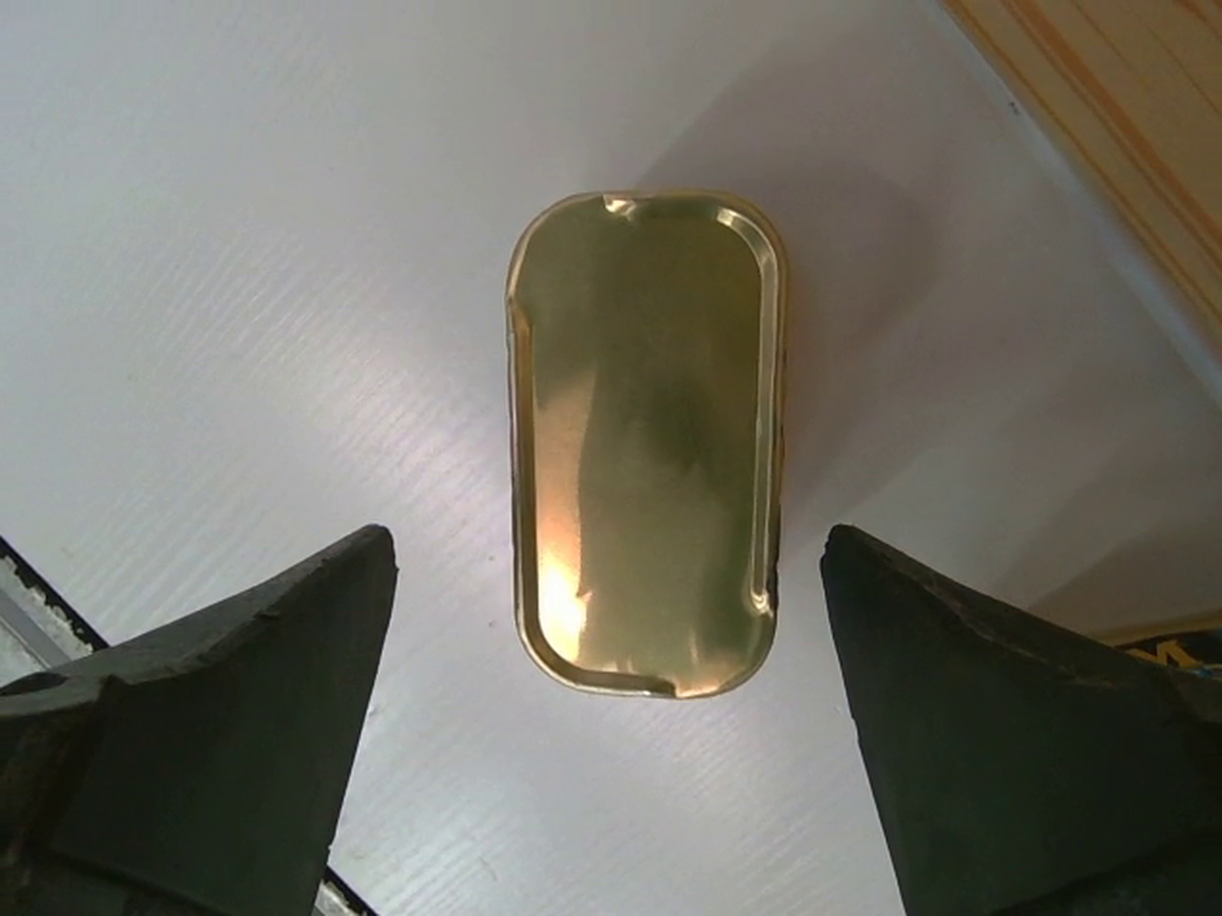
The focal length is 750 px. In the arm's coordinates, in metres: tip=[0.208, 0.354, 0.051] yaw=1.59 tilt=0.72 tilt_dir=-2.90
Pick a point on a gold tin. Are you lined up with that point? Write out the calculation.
Gold tin: at (646, 296)
Spot straight below the gripper: (607, 542)
Offset right in the picture ≈ 0.009 m
Offset up in the picture ≈ 0.048 m
Picture right, in the arm's axes = (cos(yaw), sin(yaw)) = (cos(1.59), sin(1.59)) = (-0.019, 1.000)
Picture up, in the arm's axes = (-sin(yaw), cos(yaw)) = (-1.000, -0.019)
Move = offset right × picture right + offset up × picture up = 0.009 × (-0.019, 1.000) + 0.048 × (-1.000, -0.019) = (-0.048, 0.008) m
Goal = tip + move = (0.208, 0.354) + (-0.048, 0.008) = (0.160, 0.362) m
Distance to move = √((-0.048)² + 0.008²) = 0.049 m
Lined up (within 0.02 m)? 0.049 ≥ 0.02, so no
